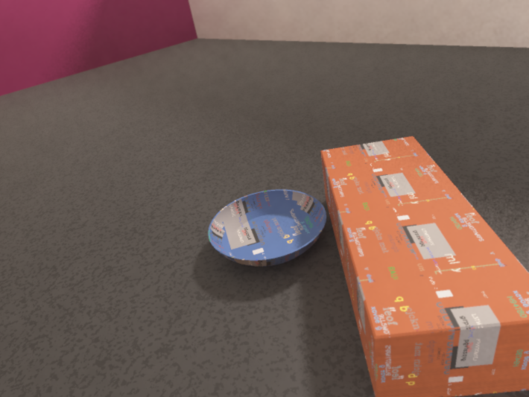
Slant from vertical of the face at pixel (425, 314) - 90 deg
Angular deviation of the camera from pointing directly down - 59 deg
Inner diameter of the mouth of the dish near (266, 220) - 86mm
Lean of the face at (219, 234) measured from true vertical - 39 deg
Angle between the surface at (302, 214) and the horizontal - 43 deg
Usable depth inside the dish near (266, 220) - 16mm
